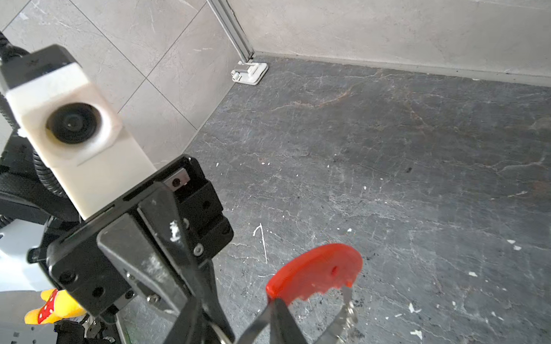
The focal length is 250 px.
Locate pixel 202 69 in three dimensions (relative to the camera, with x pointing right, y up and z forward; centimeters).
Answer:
(-22.2, 28.8, 71.7)

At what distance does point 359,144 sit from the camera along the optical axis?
18.47 inches

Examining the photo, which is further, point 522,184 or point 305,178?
point 305,178

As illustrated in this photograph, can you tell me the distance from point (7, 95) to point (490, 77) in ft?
1.83

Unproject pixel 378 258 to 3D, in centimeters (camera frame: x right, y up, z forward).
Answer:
(13.7, -11.1, 37.5)

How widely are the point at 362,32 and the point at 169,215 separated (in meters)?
0.53

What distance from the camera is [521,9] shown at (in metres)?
0.36

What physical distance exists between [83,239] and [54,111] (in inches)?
2.67

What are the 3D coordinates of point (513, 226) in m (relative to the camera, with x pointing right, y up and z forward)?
(0.269, -0.058, 0.339)

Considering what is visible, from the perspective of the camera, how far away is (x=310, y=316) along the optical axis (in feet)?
1.22

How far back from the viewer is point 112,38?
533mm

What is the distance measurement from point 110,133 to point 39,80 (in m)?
0.03

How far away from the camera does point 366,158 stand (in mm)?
451

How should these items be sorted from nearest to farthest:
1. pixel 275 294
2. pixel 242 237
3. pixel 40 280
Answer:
1. pixel 275 294
2. pixel 40 280
3. pixel 242 237

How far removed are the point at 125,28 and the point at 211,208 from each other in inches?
23.49

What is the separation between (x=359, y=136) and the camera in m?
0.48

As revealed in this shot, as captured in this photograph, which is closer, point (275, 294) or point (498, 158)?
point (275, 294)

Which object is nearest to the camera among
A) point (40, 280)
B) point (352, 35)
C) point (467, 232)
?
point (40, 280)

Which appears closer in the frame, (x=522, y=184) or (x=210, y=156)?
(x=522, y=184)

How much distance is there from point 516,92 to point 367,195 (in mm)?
236

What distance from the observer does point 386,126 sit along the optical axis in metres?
0.46

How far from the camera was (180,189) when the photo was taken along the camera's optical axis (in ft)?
0.54

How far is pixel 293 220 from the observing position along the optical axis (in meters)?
0.45
